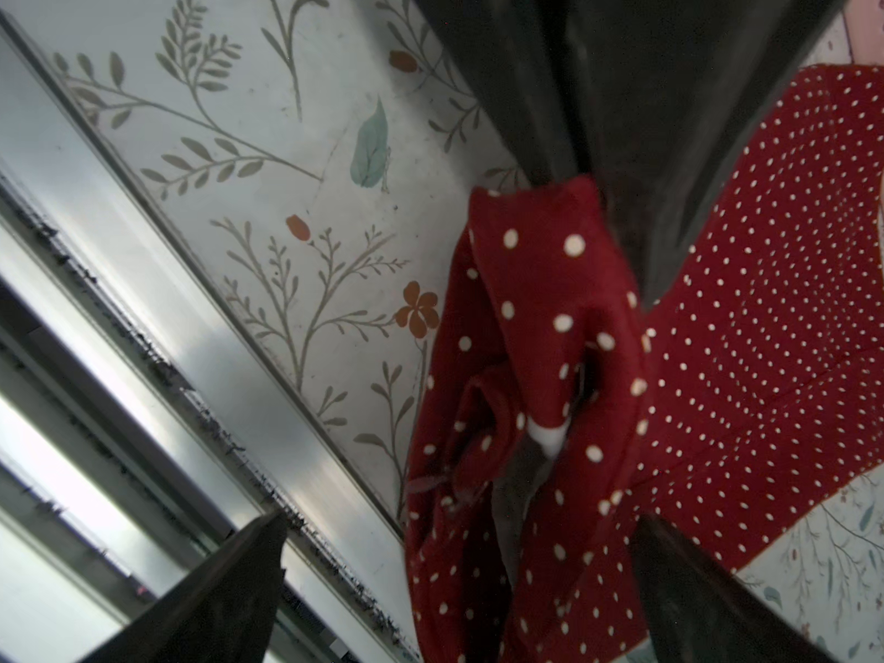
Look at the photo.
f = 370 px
State the lateral offset of the cloth at (748, 398) with respect to the gripper tips. Report lengths in mm.
176 mm to the right.
if the hand moves 60 mm straight ahead, does it still fall short of the cloth at (748, 398)
Yes.
